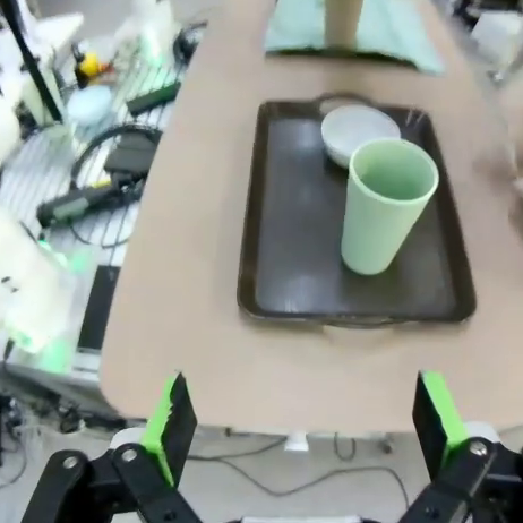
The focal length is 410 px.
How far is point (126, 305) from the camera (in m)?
0.481
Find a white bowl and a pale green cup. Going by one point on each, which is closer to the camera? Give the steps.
White bowl: pixel (350, 126), depth ≈ 60.2 cm
Pale green cup: pixel (393, 172), depth ≈ 43.4 cm
Compare the depths: 43.4 < 60.2
Answer: pale green cup
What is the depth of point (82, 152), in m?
0.805
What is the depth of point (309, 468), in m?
1.154
